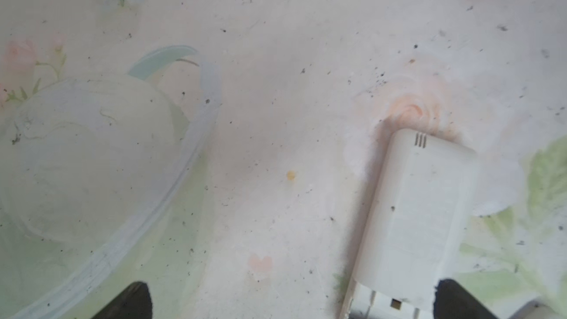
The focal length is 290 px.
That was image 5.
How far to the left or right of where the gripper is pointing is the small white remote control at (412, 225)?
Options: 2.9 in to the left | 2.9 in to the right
2.9 in to the right
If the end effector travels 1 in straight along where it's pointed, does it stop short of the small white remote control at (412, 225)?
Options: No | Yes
Yes
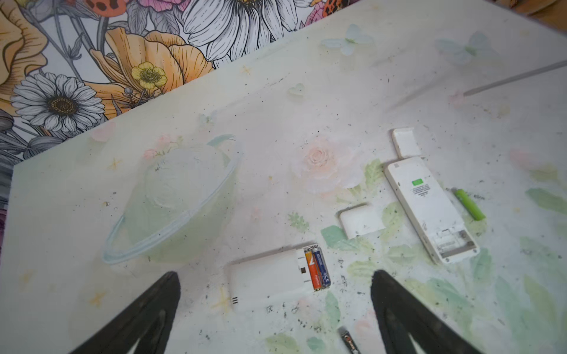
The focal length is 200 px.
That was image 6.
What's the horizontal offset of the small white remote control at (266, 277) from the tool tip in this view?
0.4 in to the left
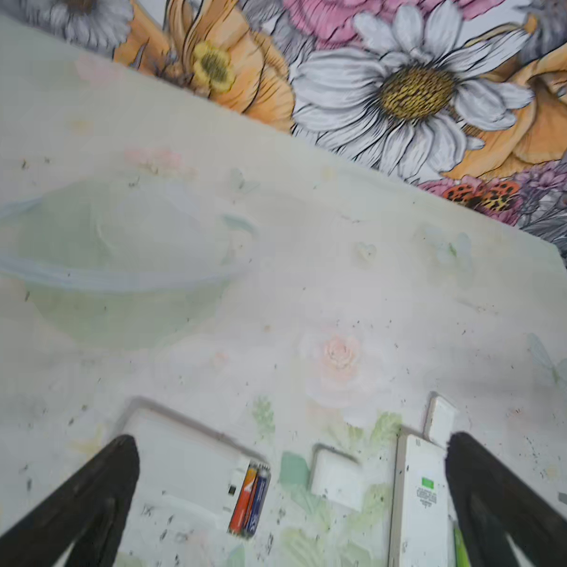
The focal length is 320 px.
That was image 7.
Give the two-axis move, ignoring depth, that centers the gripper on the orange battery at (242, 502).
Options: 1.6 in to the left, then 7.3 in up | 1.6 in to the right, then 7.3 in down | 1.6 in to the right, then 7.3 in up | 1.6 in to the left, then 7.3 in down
1.6 in to the left, then 7.3 in down
